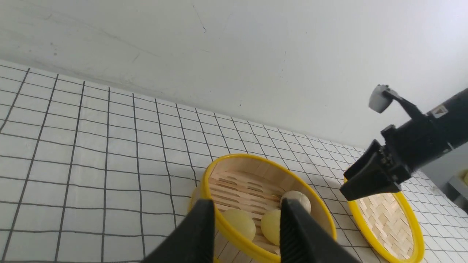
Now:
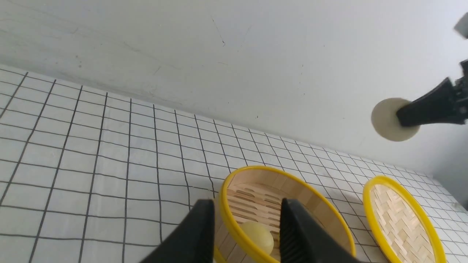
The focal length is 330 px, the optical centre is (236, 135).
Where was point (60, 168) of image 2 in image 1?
[35, 159]
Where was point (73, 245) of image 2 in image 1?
[50, 238]
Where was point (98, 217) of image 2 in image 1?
[76, 208]
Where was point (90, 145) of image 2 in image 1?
[67, 135]
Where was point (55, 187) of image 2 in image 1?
[29, 178]
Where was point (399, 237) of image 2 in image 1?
[379, 221]
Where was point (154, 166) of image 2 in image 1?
[134, 155]
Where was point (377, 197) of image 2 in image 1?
hidden
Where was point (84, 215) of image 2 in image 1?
[61, 207]
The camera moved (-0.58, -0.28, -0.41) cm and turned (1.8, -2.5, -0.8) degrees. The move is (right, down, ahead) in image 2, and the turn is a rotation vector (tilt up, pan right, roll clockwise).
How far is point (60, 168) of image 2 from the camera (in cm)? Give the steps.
Match in image 1: (35, 159)
Lens distortion: small
Without the rotation = (35, 159) rotated by (-1.8, 2.5, 0.8) degrees = (53, 166)
Parallax in x = 53 − 60 = -7 px, too small to triangulate
Estimated depth ≈ 42.0 cm
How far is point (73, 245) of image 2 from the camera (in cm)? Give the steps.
Match in image 1: (50, 238)
Lens distortion: small
Without the rotation = (50, 238) rotated by (-1.8, 2.5, 0.8) degrees = (65, 244)
Parallax in x = 65 − 73 = -8 px, too small to triangulate
Estimated depth ≈ 34.9 cm
